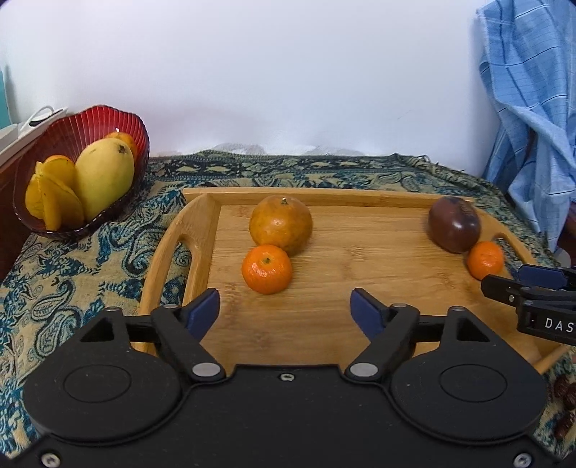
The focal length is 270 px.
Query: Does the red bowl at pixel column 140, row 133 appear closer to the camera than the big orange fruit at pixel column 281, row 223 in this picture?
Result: No.
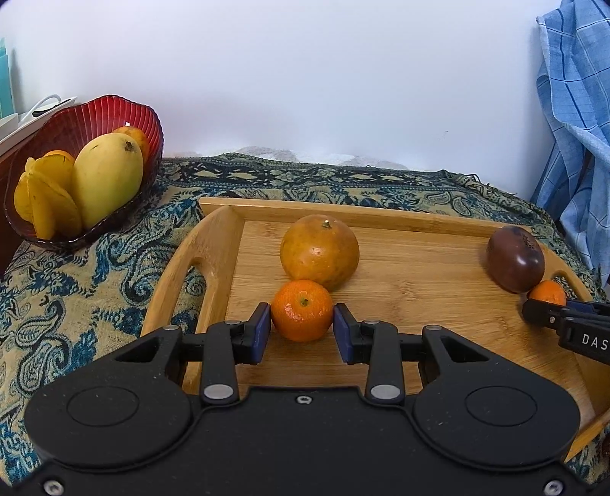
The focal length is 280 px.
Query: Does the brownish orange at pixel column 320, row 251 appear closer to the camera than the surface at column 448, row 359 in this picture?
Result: No.
